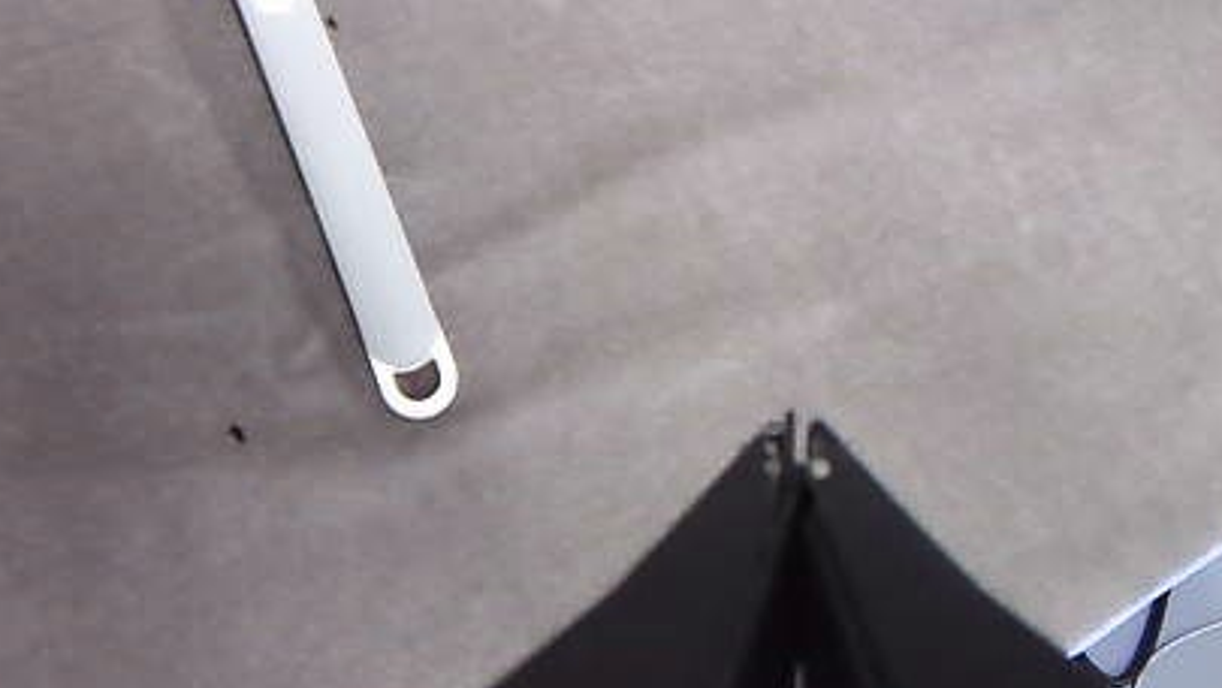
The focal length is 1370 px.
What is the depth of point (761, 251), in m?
0.400
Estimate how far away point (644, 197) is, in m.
0.396
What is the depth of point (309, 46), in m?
0.368
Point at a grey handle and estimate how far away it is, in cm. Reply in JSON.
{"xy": [372, 258], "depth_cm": 35.1}
